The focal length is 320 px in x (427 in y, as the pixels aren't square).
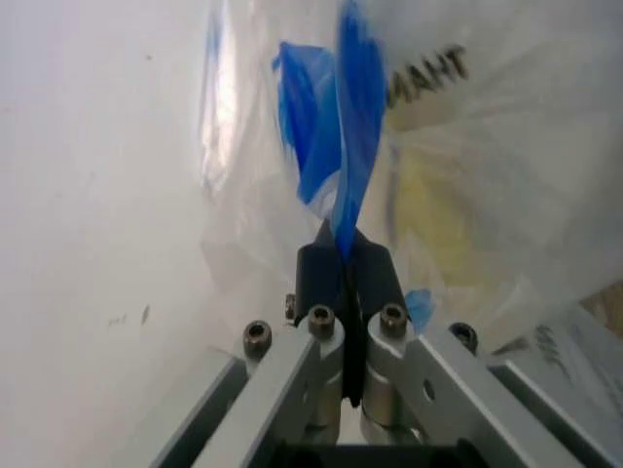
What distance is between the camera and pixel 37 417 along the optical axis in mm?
230

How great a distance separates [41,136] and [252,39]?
0.488 ft

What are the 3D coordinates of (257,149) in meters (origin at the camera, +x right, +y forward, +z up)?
(-0.039, 0.241, 0.050)

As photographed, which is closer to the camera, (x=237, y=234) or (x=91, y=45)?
(x=91, y=45)

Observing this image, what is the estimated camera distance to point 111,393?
249 millimetres

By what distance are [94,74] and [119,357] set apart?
0.158 metres

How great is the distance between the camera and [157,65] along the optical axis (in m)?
0.228

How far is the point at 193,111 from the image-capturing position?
0.243 meters

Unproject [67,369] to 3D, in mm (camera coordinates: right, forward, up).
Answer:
(-180, 233, -73)

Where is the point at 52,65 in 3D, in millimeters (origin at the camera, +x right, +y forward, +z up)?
(-167, 203, 84)

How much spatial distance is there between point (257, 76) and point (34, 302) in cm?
19.7

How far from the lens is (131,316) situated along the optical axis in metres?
0.247

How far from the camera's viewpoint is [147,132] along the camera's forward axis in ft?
0.761

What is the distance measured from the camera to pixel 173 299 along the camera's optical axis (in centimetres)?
25.9

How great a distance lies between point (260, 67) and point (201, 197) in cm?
9.0

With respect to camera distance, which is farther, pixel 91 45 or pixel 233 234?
pixel 233 234

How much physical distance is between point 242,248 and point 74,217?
0.402 ft

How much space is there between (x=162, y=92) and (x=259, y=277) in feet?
0.450

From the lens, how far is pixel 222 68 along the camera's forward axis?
237 millimetres

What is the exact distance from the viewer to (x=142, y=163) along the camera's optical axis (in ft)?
0.767
